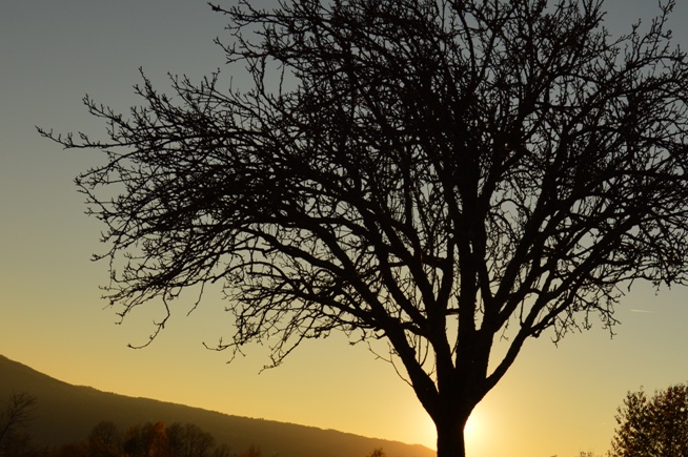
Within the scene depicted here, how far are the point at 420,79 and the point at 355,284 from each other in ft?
10.8

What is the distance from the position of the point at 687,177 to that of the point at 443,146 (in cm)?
384

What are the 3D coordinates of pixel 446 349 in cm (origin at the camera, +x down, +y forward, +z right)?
(198, 1237, 168)

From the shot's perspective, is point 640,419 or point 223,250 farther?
point 640,419

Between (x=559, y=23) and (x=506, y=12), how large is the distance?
93 centimetres

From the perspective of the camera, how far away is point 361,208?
39.4ft

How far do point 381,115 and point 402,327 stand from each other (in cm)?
340

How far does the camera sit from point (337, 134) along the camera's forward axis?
455 inches

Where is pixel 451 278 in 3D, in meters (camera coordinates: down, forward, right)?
(0.81, 12.37, 1.76)

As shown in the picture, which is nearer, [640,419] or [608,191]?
[608,191]

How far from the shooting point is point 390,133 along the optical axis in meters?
10.9

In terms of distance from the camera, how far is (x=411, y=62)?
11714mm

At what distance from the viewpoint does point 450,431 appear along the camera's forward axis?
479 inches

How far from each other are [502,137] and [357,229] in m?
2.71

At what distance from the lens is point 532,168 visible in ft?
38.4

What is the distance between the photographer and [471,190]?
11.8 metres

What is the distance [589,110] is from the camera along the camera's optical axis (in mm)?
11808

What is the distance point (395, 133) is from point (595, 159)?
130 inches

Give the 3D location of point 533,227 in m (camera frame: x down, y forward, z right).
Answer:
(-0.04, 12.03, 3.05)

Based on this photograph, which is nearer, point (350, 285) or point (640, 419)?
point (350, 285)

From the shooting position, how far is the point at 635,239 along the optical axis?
11.8 metres
